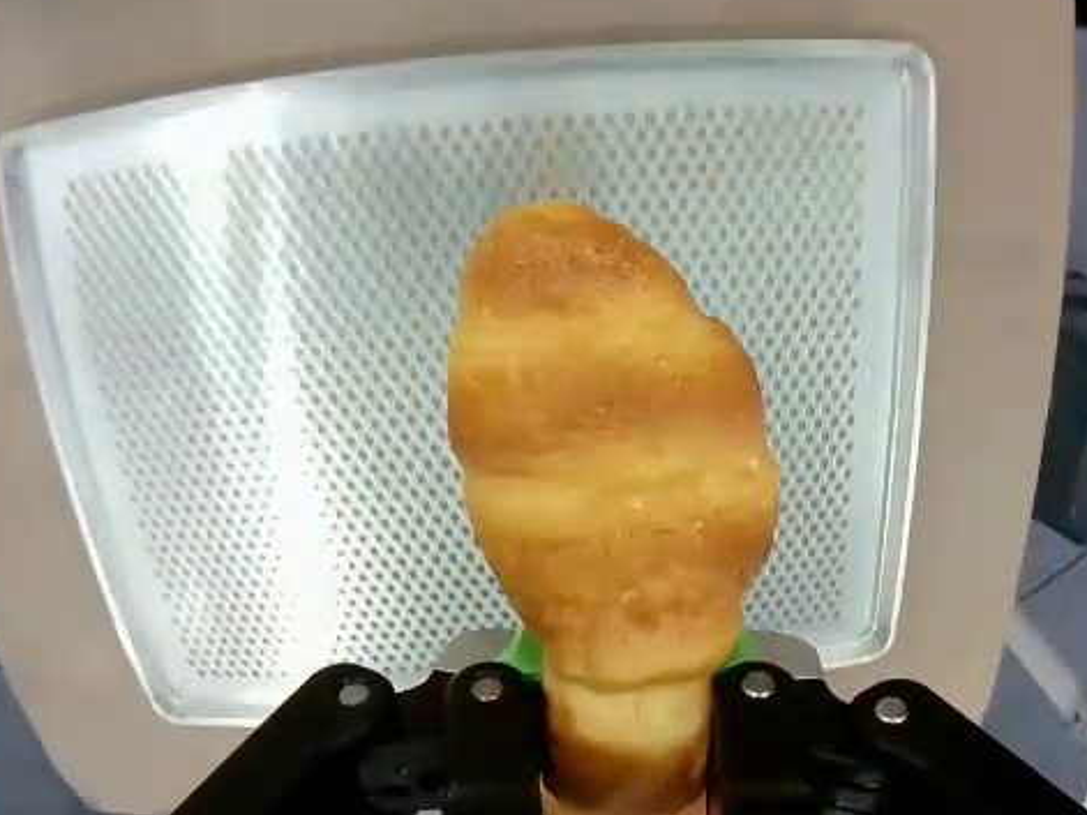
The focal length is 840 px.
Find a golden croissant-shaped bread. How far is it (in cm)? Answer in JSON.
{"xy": [603, 402], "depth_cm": 10.5}
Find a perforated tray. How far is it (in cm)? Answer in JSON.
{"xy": [241, 255], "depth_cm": 32.2}
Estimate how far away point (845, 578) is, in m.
0.41
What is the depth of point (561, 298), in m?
0.11
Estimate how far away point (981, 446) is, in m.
0.40
